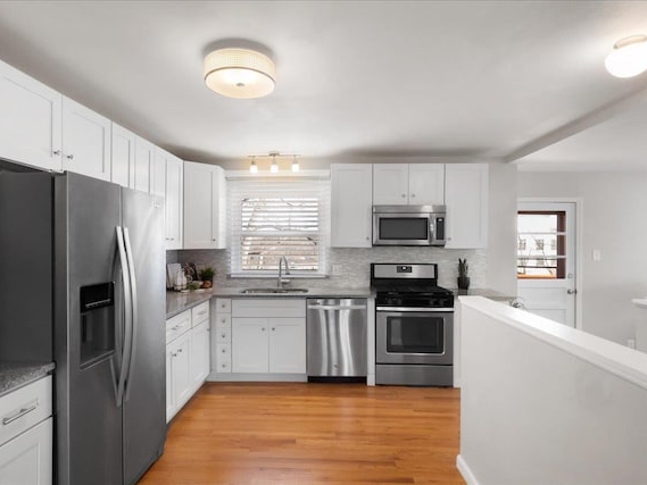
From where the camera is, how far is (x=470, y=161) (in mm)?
4328

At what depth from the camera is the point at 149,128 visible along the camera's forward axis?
3215 millimetres

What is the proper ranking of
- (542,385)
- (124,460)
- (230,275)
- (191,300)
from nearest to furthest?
(542,385)
(124,460)
(191,300)
(230,275)

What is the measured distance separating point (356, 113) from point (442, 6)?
51.2 inches

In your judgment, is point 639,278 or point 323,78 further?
point 639,278

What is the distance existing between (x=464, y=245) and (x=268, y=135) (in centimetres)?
239

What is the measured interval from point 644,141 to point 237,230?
13.6ft

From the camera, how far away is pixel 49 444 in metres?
1.55

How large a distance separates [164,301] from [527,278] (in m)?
4.44

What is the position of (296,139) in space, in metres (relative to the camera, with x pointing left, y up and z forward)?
(0.26, 1.00, 3.53)

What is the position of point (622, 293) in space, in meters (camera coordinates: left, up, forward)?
(-3.80, -0.65, 4.68)

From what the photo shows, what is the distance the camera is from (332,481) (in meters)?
2.19

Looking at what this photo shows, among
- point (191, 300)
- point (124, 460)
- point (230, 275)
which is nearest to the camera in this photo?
point (124, 460)

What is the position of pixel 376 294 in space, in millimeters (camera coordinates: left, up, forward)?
(-546, -533, 3747)

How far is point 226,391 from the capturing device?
357 centimetres

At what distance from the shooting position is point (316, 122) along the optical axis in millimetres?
3019

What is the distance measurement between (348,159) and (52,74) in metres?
2.87

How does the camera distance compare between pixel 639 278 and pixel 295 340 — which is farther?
pixel 639 278

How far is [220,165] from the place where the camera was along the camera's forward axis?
4482mm

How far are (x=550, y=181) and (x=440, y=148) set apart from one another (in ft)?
6.10

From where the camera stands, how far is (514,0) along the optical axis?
1.51 metres

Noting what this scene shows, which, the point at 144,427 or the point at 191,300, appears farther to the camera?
the point at 191,300

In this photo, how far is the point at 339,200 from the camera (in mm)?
4055
